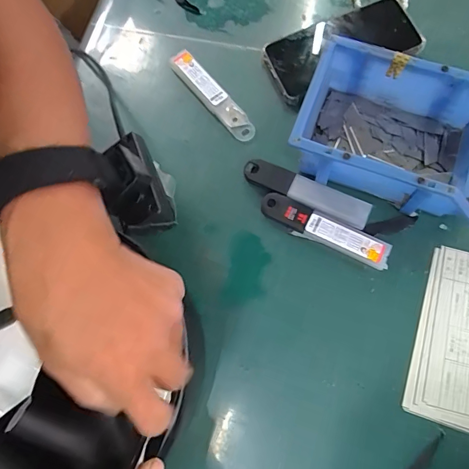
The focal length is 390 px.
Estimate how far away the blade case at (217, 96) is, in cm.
41.4
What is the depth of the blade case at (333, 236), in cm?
37.0
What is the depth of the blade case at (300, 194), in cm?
38.1
